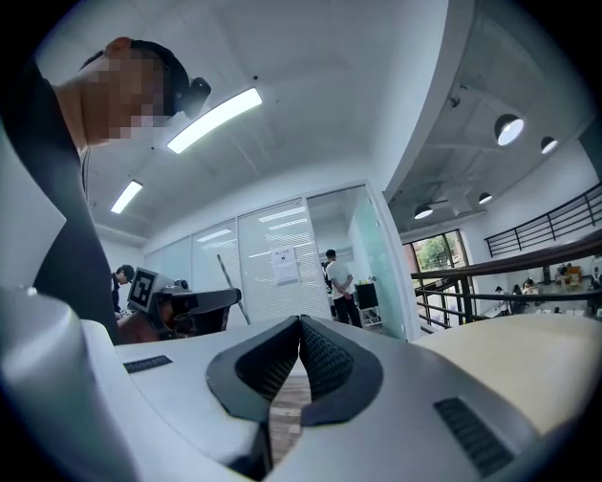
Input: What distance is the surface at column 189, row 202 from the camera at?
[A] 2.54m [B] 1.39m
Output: A
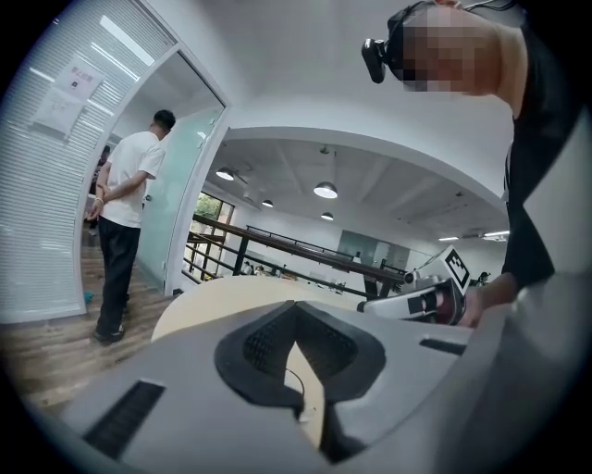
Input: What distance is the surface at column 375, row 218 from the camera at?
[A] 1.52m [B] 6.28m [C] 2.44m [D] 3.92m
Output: B
